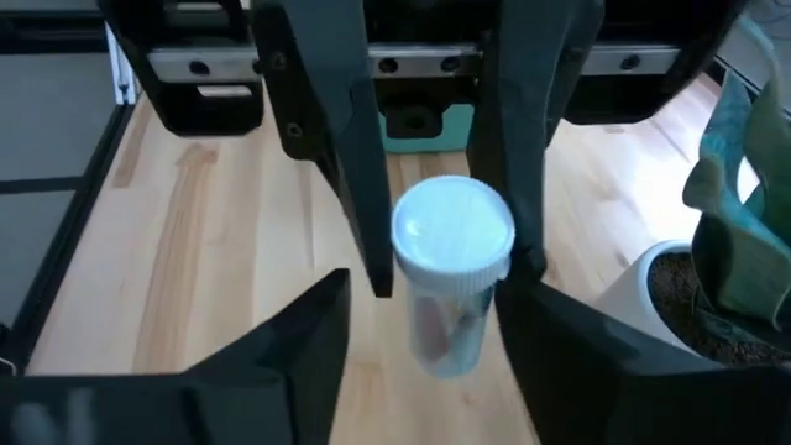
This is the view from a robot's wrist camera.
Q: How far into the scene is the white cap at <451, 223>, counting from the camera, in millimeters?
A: Estimated at 84 mm.
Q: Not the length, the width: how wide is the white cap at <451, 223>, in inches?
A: That'd be about 1.0 in.
